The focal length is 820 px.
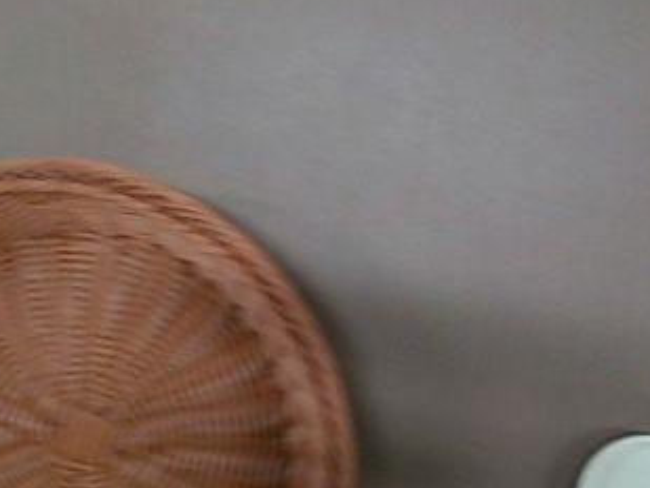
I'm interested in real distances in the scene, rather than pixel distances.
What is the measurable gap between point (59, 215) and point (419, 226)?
0.183 m

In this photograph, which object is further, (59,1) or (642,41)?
(59,1)

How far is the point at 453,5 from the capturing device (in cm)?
42.2

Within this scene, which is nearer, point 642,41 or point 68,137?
point 642,41

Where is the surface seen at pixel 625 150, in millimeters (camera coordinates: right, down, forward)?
(153, -47, 417)

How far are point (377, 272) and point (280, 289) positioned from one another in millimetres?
73

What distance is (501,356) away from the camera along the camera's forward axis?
42.8 centimetres

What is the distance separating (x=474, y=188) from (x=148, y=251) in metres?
0.172

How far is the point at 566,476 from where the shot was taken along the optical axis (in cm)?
42.7

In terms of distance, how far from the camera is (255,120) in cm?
43.4

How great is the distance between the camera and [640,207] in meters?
0.417

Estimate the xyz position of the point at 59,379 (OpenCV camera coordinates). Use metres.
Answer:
(-0.142, 0.073, 0.435)

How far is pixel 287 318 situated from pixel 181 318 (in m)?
0.074

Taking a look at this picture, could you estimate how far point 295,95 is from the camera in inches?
17.01

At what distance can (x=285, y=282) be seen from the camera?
1.244 ft

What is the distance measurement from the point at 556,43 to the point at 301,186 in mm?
147

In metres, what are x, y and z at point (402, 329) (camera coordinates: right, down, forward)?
(0.042, 0.046, 0.432)

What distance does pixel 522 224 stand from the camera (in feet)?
1.390

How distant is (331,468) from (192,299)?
0.115 m

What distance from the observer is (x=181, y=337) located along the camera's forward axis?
427 mm
